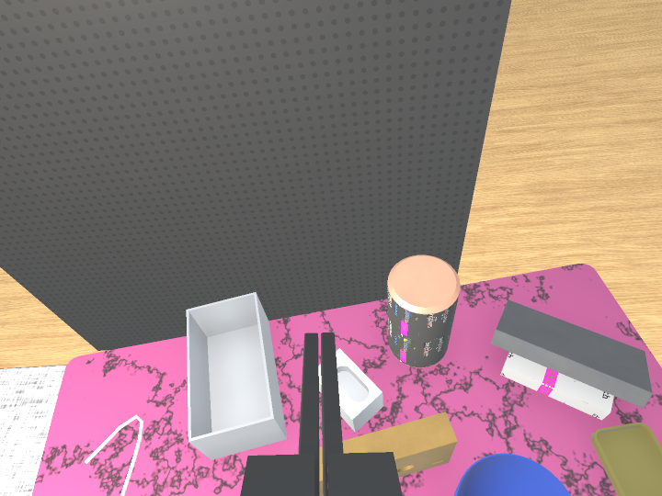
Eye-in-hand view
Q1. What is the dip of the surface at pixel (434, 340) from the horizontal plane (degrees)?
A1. 90°

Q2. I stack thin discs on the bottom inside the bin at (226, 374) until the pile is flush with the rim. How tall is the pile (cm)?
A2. 6 centimetres

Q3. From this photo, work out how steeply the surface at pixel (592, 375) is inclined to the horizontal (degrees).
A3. 60°

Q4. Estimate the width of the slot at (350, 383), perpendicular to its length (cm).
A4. 2 centimetres

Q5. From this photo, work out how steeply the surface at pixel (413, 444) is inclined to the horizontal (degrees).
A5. 0°

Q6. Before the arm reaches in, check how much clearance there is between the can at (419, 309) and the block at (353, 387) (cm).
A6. 5 centimetres

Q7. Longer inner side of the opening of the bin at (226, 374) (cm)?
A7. 14 centimetres

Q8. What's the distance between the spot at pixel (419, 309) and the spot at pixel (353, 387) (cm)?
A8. 12 centimetres

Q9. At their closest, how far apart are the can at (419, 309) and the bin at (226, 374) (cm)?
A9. 13 centimetres

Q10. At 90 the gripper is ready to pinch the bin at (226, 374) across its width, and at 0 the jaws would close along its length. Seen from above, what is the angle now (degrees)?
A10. 79°

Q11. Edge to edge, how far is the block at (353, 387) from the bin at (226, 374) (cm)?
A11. 4 centimetres

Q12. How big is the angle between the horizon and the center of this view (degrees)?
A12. 50°

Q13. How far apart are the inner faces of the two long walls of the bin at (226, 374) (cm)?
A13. 7 centimetres

